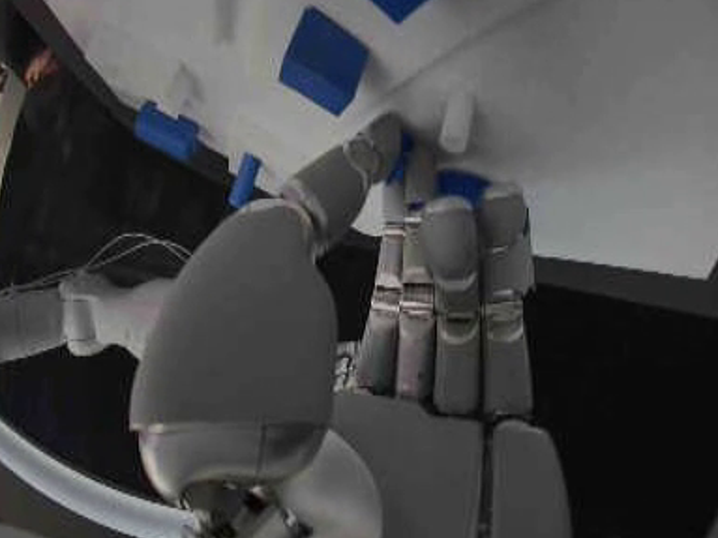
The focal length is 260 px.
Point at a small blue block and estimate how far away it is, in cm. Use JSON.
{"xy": [323, 62], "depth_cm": 5.9}
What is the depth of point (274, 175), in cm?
23.9
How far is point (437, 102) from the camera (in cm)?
8.1
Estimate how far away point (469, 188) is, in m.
0.109
